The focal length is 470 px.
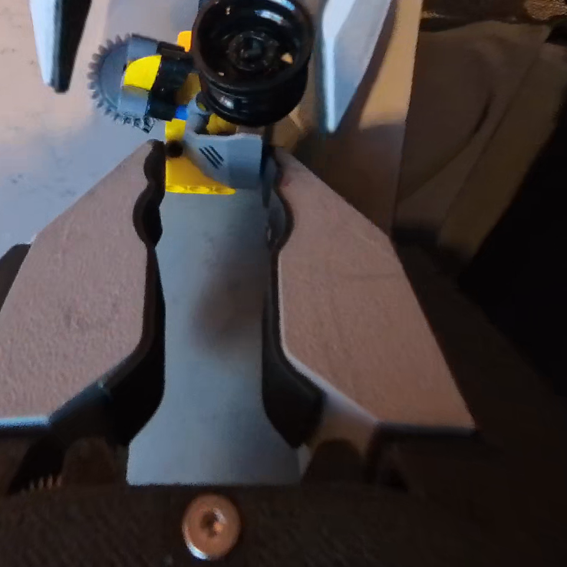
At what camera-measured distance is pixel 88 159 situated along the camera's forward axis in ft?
0.511

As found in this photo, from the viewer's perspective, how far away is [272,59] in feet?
0.375

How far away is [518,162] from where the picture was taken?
261 mm

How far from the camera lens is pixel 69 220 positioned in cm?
9.4

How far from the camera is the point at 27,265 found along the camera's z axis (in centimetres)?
8.4

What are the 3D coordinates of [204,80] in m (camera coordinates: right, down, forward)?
(-0.020, -0.051, 0.109)

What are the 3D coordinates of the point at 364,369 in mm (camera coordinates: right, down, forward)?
(11, 11, 76)

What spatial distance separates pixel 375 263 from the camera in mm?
94

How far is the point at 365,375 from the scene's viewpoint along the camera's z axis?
0.076 meters

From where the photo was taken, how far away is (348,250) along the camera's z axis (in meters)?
0.095

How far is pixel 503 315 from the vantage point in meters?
0.220

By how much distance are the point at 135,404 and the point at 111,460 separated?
1.4cm

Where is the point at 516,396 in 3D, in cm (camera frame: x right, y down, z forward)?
(3.1, 1.4, 7.6)
